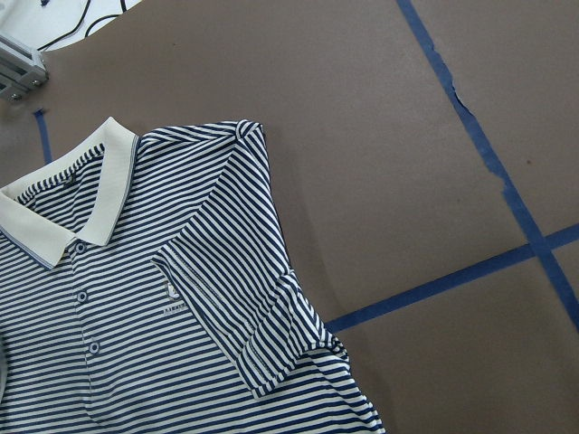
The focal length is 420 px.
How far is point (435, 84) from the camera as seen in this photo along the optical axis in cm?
33.8

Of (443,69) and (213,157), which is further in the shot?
(213,157)

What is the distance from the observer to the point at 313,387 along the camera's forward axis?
0.322m

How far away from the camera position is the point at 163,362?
1.209 feet

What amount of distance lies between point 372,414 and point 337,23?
0.327 metres

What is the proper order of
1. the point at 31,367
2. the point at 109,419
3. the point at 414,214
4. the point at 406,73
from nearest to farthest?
the point at 414,214
the point at 406,73
the point at 109,419
the point at 31,367

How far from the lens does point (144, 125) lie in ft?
1.427

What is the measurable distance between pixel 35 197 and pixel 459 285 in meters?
0.429

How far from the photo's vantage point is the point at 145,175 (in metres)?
0.416

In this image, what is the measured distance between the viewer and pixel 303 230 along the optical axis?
355 mm

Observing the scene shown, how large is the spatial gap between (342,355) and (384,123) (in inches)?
7.45

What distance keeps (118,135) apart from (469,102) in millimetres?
329

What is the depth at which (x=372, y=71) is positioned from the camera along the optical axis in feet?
1.180

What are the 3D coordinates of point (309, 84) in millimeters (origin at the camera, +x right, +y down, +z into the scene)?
(17, -119, 378)

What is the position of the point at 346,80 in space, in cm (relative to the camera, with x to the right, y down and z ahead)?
(4.9, -11.8, 36.6)

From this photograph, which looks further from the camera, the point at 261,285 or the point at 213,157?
the point at 213,157

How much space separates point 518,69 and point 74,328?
451mm

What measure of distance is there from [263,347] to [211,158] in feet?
0.587

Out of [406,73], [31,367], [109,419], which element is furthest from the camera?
[31,367]

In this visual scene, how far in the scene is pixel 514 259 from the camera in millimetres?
294

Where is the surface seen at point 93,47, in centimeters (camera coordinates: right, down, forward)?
(-22.6, -19.3, 47.9)

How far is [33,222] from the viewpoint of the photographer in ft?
1.447

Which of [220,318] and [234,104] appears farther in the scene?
[234,104]
